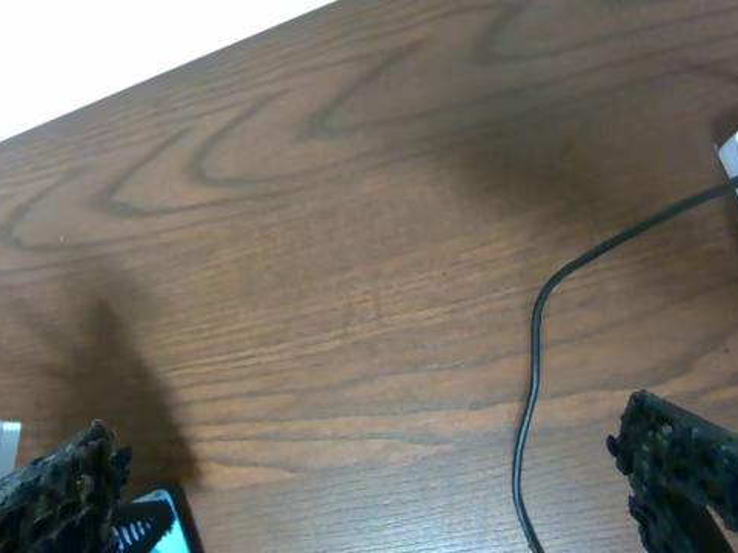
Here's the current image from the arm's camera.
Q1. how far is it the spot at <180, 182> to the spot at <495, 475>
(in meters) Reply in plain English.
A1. Straight-line distance, the spot at <180, 182> to the spot at <495, 475>: 0.321 m.

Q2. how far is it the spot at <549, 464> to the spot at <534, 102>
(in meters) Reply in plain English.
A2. Straight-line distance, the spot at <549, 464> to the spot at <534, 102>: 0.234 m.

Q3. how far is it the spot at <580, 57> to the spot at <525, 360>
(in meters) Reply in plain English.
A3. Straight-line distance, the spot at <580, 57> to the spot at <525, 360>: 0.208 m.

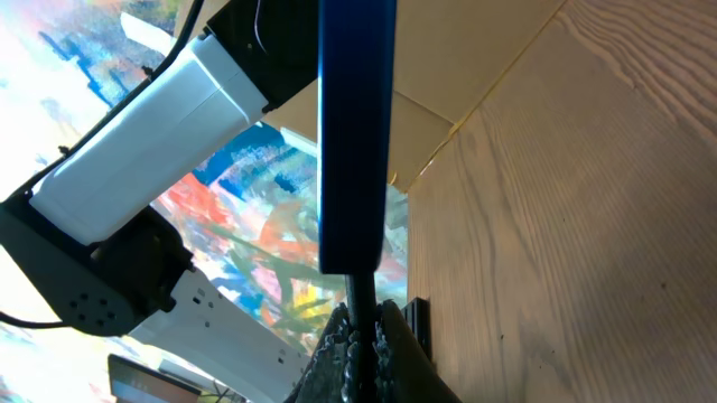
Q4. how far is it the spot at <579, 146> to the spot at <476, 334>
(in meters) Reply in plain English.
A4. Straight-line distance, the spot at <579, 146> to the spot at <476, 334>: 0.256 m.

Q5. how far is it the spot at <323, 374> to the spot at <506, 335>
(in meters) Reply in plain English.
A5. Straight-line distance, the spot at <323, 374> to the spot at <506, 335>: 0.396 m.

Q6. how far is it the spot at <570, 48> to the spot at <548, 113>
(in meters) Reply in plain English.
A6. Straight-line distance, the spot at <570, 48> to the spot at <548, 113>: 0.108 m.

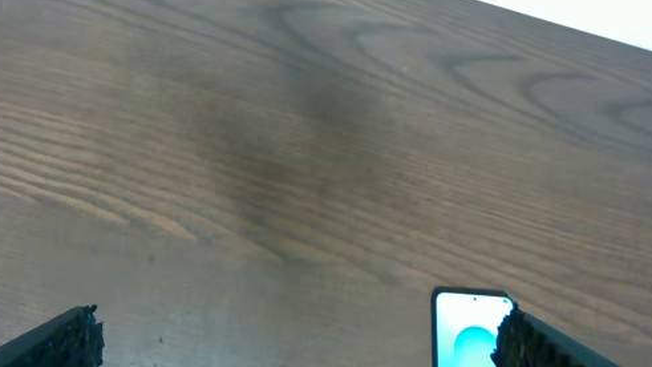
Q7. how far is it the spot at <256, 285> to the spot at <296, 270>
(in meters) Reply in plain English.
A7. Straight-line distance, the spot at <256, 285> to the spot at <296, 270>: 0.036 m.

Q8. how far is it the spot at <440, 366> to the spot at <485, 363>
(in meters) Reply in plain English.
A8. Straight-line distance, the spot at <440, 366> to the spot at <485, 363>: 0.040 m.

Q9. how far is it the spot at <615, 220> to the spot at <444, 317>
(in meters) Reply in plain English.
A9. Straight-line distance, the spot at <615, 220> to the spot at <444, 317>: 0.223 m.

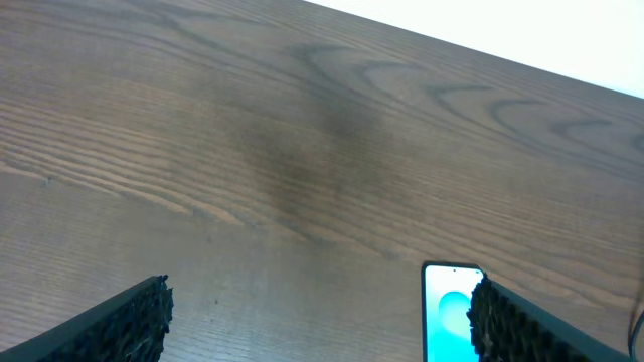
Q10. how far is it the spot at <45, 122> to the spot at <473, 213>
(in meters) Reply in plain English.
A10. Straight-line distance, the spot at <45, 122> to the spot at <473, 213>: 0.523 m.

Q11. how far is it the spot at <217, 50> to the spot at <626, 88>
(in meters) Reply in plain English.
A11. Straight-line distance, the spot at <217, 50> to the spot at <626, 88>: 0.645 m.

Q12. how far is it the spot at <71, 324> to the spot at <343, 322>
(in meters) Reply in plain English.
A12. Straight-line distance, the spot at <71, 324> to the spot at <343, 322>: 0.316 m.

